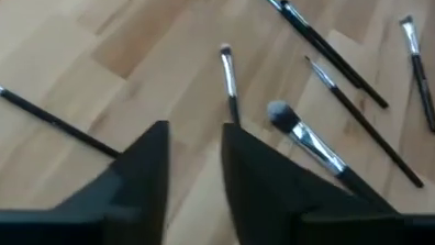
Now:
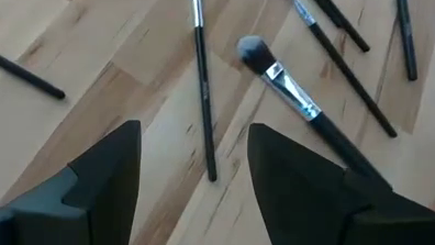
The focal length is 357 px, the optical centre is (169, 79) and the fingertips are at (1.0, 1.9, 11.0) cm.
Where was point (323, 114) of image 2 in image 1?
[348, 167]
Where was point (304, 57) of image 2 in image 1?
[327, 117]
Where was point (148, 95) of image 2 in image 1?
[194, 155]
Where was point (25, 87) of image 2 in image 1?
[93, 152]
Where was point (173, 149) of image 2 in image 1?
[217, 201]
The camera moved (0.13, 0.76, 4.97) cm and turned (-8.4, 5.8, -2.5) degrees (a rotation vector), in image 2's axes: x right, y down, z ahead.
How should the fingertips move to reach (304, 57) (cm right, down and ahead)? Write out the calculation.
Same point in image 1: (327, 117)
Lens distortion: small
With the camera's turn undone = (327, 117) rotated by (8.4, -5.8, 2.5) degrees = (284, 70)
Parallax in x = 284 − 304 = -20 px
Pixels from centre = 284 − 169 = 115 px
Depth = (focal length × move right − pixels from centre × move ahead) / parallax = (357 × 0.13 − 115 × 4.97) / (-20) = (46.41 − 571.55) / (-20) = -525.14 / (-20) = 26.3 cm
Right of the camera = (x − centre x) × depth / focal length = (304 − 169) × 26.3 / 357 = 9.9 cm
Down from the camera = (y − centre y) × depth / focal length = (57 − 79) × 26.3 / 357 = -1.6 cm
From the fingertips = (right, down, depth) − fingertips = (9.9, -1.6, 26.3) − (1.0, 1.9, 11.0) = (8.9, -3.5, 15.3) cm
Between the fingers? no
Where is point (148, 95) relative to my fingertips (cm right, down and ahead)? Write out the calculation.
Same point in image 1: (194, 155)
Lens distortion: small
With the camera's turn undone = (194, 155) rotated by (8.4, -5.8, 2.5) degrees = (155, 102)
Parallax in x = 155 − 148 = 7 px, too small to triangulate
Depth by eye ≈ 22.6 cm
Right of the camera = (x − centre x) × depth / focal length = (148 − 169) × 22.6 / 357 = -1.3 cm
Down from the camera = (y − centre y) × depth / focal length = (95 − 79) × 22.6 / 357 = 1.0 cm
From the fingertips = (right, down, depth) − fingertips = (-1.3, 1.0, 22.6) − (1.0, 1.9, 11.0) = (-2.3, -0.9, 11.6) cm
Between the fingers? no
